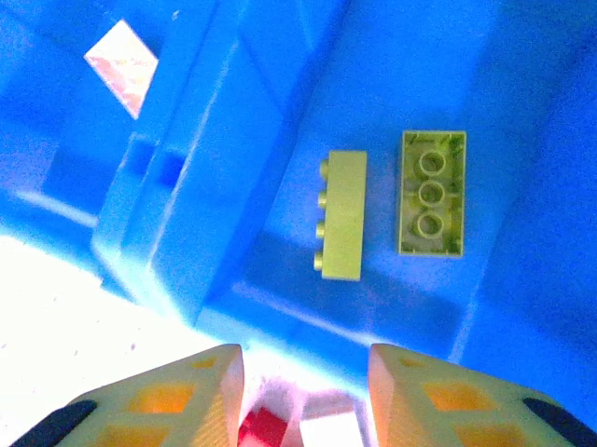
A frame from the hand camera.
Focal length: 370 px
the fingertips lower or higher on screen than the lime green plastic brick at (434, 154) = Lower
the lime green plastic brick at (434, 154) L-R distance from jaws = Right: 67 millimeters
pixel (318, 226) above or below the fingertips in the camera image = Above
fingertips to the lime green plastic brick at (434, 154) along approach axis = 118 millimeters
